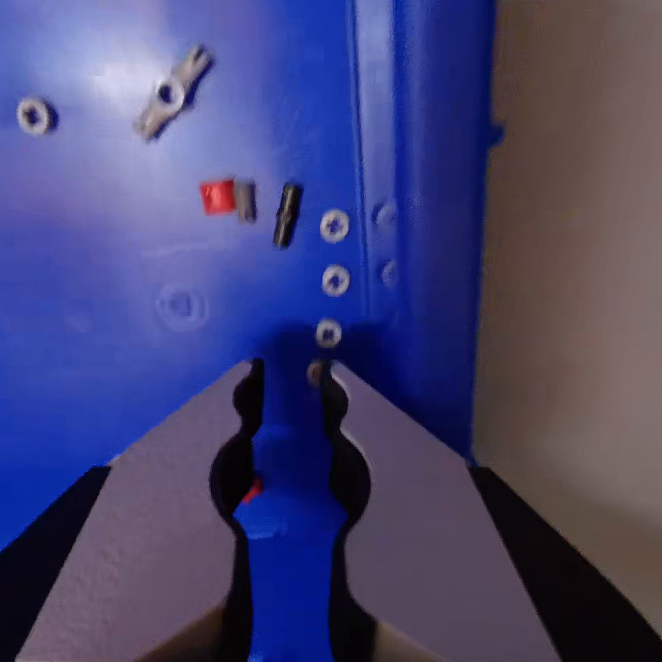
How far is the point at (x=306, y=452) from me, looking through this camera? Maybe 17.7 centimetres.
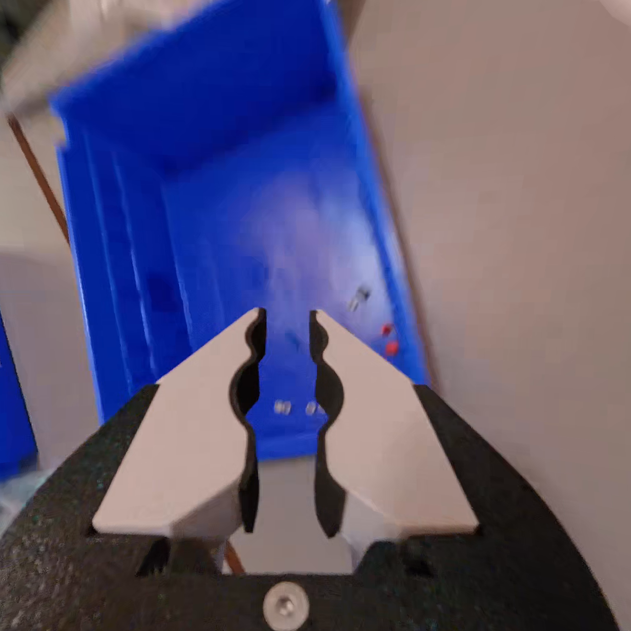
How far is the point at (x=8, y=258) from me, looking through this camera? Maybe 42.5 centimetres.
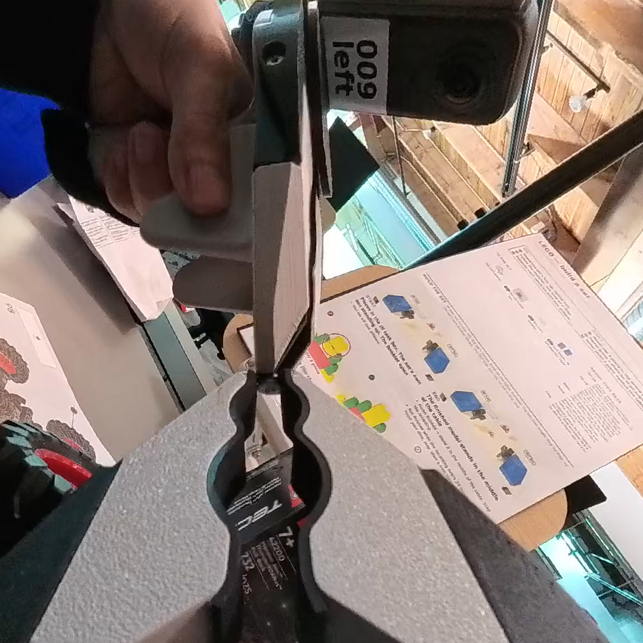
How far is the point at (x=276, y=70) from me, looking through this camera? Maybe 17.1 centimetres.
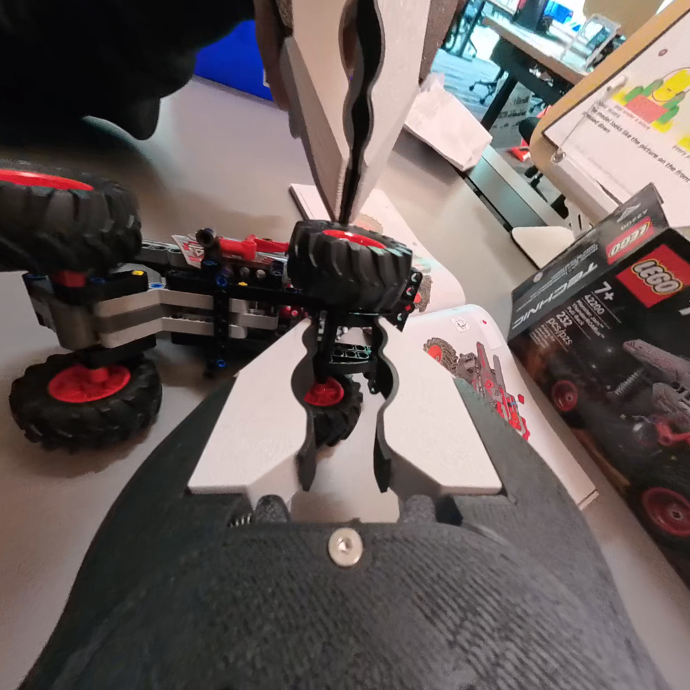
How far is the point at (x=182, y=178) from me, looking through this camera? Maybe 28.3 centimetres.
